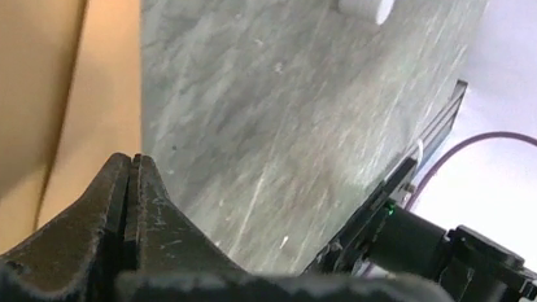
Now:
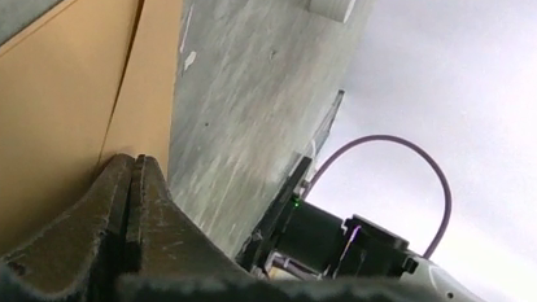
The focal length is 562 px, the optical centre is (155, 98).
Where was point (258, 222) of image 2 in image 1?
[338, 230]
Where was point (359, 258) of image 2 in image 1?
[466, 277]
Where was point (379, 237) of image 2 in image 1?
[487, 253]
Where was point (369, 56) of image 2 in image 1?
[495, 43]
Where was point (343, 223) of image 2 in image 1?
[445, 234]
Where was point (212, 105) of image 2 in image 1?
[176, 129]
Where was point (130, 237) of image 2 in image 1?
on the gripper
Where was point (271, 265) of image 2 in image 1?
[362, 276]
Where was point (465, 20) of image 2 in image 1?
out of view
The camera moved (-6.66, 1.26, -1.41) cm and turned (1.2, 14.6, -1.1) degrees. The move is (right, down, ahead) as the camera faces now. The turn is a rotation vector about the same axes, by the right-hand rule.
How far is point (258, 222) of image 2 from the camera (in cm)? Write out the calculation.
Same point in image 1: (338, 230)
Lens distortion: small
With the camera's turn undone = (338, 230) rotated by (-1.2, -14.6, 1.1) degrees = (187, 238)
Parallax in x = 187 - 258 = -71 px
Pixels from centre = 187 - 155 = 32 px
Depth = (focal length × move right - pixels from centre × move ahead) / parallax = (562 × (-6.66) - 32 × (-1.41)) / (-71) = (-3742.92 - (-45.12)) / (-71) = -3697.8 / (-71) = 52.1 cm
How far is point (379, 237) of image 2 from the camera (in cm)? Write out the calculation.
Same point in image 1: (487, 253)
Lens distortion: small
With the camera's turn undone = (487, 253) rotated by (-1.2, -14.6, 1.1) degrees = (314, 253)
Parallax in x = 314 - 379 = -65 px
Pixels from centre = 314 - 155 = 159 px
Depth = (focal length × move right - pixels from centre × move ahead) / parallax = (562 × (-6.66) - 159 × (-1.41)) / (-65) = (-3742.92 - (-224.19)) / (-65) = -3518.73 / (-65) = 54.1 cm
